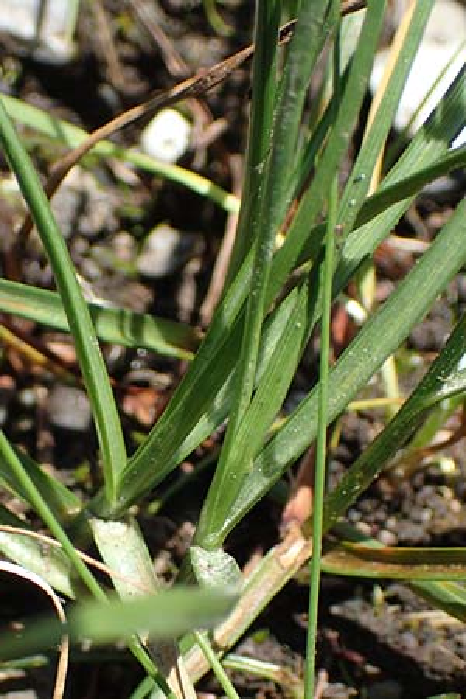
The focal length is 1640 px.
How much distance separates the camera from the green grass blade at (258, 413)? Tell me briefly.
About 190 mm from the camera.
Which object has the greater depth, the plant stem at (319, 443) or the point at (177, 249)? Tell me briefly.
I think the point at (177, 249).
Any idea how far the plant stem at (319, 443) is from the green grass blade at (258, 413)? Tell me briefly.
Close to 9 mm.
